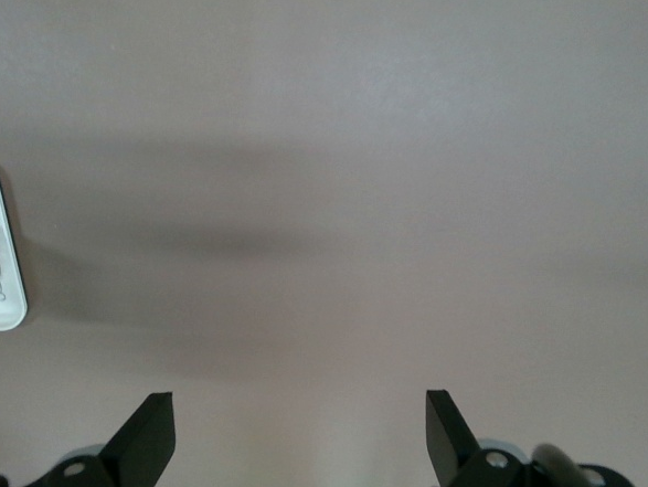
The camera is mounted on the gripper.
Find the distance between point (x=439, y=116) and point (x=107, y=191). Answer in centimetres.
39.9
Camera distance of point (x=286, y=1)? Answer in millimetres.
449
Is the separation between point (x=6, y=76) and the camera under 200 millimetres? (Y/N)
N
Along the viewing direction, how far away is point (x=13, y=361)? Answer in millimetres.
575
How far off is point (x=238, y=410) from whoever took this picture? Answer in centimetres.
60.1
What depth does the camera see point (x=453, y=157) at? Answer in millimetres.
498
